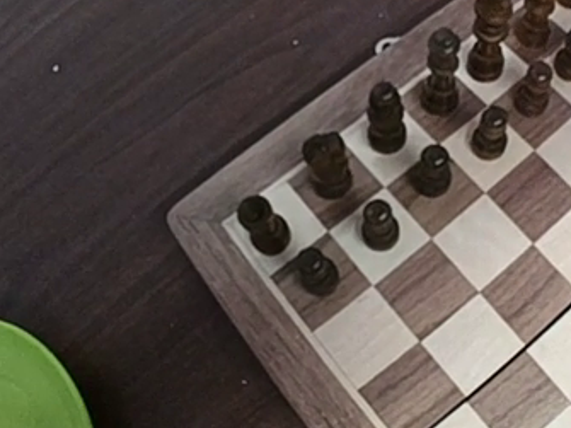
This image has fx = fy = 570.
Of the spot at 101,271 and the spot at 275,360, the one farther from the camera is the spot at 101,271.
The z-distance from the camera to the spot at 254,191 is 25.2 centimeters.
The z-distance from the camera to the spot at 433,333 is 21.5 centimeters.
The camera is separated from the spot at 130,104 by 31.4 centimeters.
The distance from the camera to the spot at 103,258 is 28.4 centimeters.
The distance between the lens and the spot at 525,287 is 21.3 centimeters.
